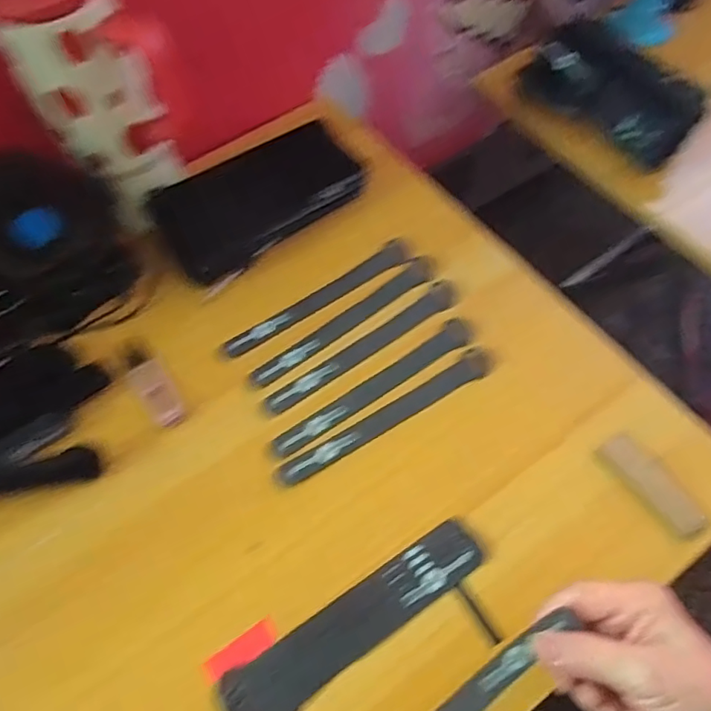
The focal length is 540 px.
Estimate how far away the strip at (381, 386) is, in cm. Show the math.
Edge pixels: (275, 456), (466, 326)
True size ≈ 19.2 cm
Size in the image = √((466 − 275)² + (456 − 326)²) = 231 px
Depth = focal length × true size ÷ size in the image = 540 × 19.2 ÷ 231 = 44.9 cm
